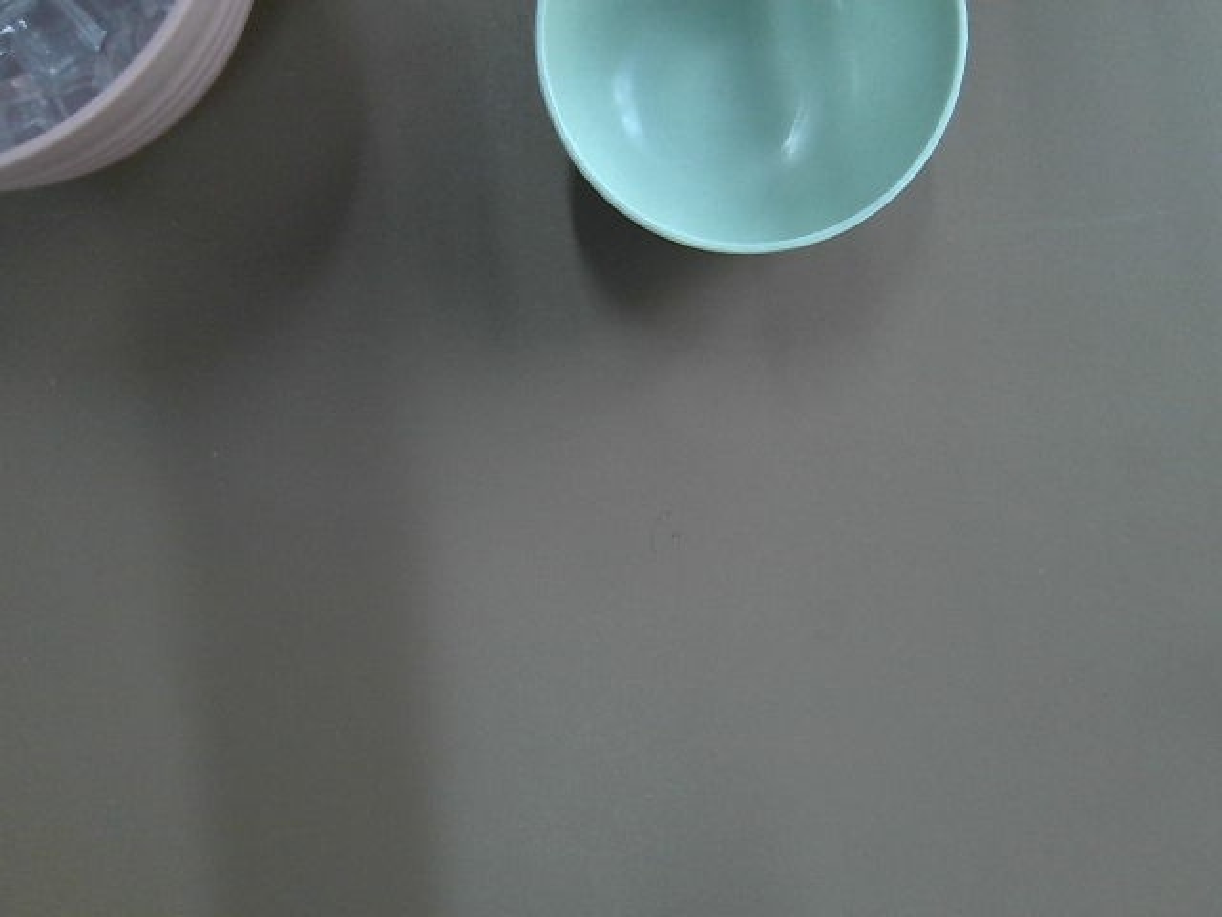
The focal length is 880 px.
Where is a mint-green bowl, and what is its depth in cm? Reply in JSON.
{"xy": [745, 125], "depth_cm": 32.9}
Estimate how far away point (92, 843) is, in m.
0.347
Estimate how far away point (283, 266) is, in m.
0.335
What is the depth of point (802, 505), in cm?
34.5
